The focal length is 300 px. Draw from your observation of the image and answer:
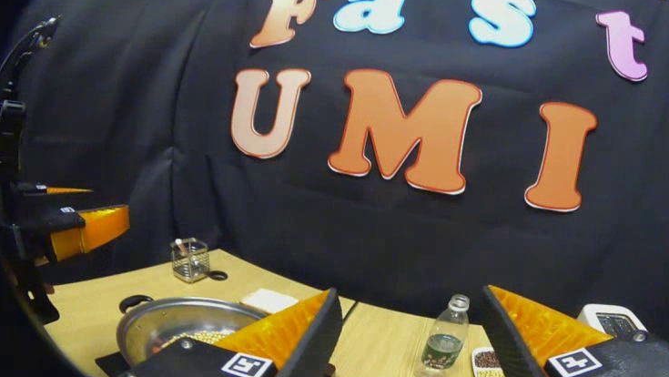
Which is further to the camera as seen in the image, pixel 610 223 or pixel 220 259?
pixel 220 259

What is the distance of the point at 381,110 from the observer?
663 millimetres

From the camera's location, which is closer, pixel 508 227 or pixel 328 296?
pixel 328 296

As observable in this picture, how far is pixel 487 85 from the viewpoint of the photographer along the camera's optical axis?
566 millimetres

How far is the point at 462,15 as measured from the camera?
1.840 ft

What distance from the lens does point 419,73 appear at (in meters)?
0.620

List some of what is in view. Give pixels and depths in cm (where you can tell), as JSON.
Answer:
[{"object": "glass container", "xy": [190, 259]}, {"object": "pot", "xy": [184, 322]}, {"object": "white appliance", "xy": [612, 320], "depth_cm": 28.9}, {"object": "plastic bottle", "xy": [443, 341], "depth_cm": 35.1}, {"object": "dark flat slab", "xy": [108, 365]}]

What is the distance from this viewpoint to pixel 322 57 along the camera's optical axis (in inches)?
27.82

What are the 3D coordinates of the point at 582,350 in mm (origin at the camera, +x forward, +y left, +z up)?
(52, -70, -62)

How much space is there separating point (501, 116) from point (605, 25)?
0.485 m

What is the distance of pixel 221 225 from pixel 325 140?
1.587 feet

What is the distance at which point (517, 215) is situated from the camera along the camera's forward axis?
22.87 inches

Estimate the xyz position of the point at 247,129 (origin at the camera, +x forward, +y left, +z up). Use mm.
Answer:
(814, 263, 185)

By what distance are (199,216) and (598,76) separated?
49.86 inches

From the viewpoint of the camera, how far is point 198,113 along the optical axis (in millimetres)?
872

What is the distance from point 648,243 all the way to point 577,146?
40.6cm

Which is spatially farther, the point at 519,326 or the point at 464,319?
the point at 464,319

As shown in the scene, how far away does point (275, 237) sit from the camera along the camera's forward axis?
823 millimetres
